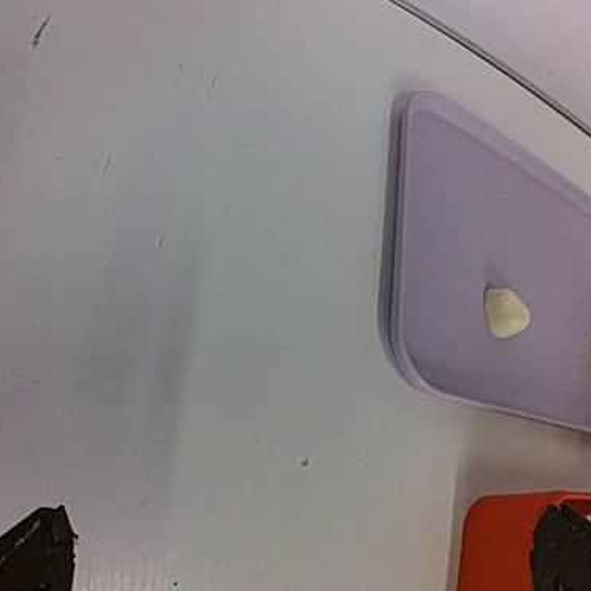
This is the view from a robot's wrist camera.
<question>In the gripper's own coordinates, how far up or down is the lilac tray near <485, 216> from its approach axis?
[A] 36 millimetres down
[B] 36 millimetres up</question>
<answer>A</answer>
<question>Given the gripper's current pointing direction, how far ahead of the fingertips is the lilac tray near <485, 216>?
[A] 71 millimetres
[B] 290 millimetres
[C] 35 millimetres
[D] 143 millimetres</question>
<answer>B</answer>
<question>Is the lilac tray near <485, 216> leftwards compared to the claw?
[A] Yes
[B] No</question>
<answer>B</answer>
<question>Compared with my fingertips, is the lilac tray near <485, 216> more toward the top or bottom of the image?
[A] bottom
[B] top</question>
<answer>B</answer>
